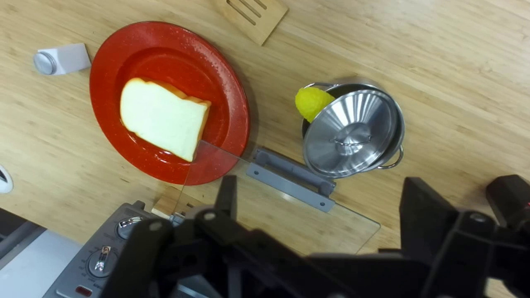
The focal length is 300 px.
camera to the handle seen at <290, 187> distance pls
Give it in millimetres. 431mm.
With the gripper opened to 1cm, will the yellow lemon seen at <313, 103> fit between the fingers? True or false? False.
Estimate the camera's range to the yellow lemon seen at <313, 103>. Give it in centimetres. 32.8cm.
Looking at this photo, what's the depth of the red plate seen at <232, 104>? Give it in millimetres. 437mm.
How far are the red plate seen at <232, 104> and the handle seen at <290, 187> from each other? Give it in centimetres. 14.5cm.
